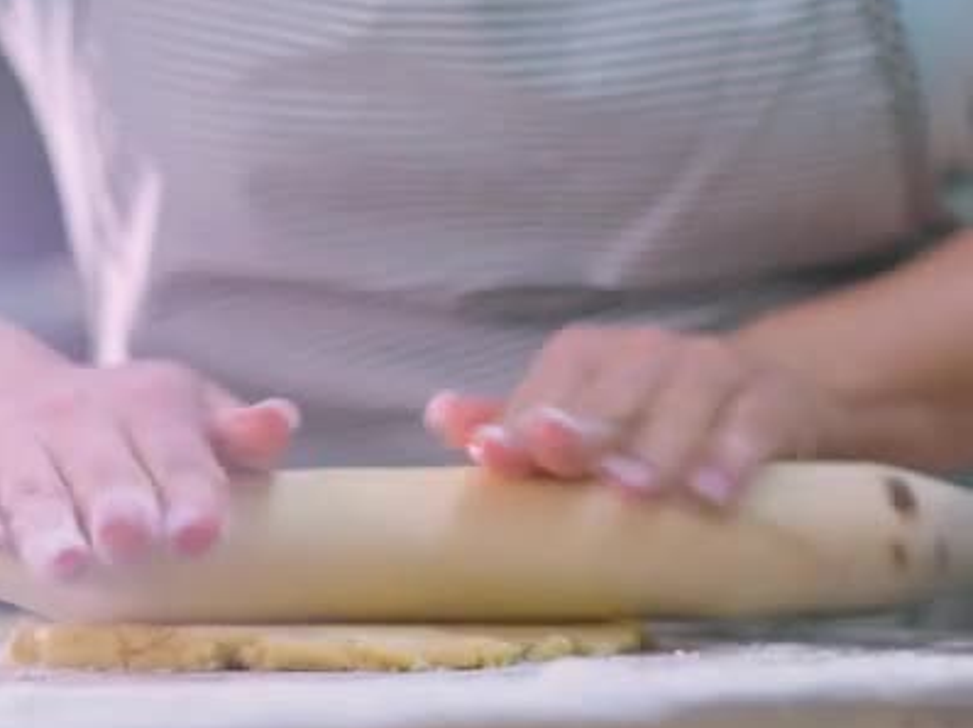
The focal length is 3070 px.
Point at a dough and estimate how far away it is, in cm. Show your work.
Location: (306, 648)
Edges: (8, 648), (639, 643)
Size in pixels = √((639 − 8)² + (648 − 643)²) = 631 px
Actual size ≈ 25.0 cm
Depth = focal length × actual size ÷ size in pixels = 3070 × 25.0 ÷ 631 = 121.6 cm
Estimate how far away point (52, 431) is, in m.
1.337
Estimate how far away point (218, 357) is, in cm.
166.1
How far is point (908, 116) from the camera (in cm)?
152.3
